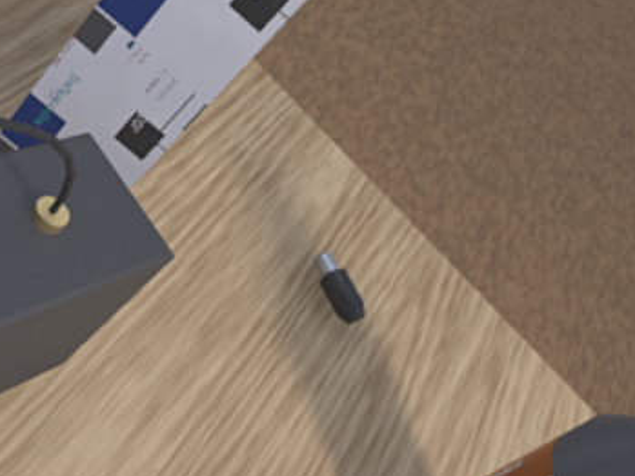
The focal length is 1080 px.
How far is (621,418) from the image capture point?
0.472m

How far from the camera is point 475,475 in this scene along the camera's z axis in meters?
0.623

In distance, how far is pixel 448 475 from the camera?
606mm

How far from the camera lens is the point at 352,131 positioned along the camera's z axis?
2.188m

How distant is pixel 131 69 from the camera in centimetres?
45.1

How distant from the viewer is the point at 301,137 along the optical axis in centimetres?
70.2

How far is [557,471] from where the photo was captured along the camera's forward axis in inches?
18.36
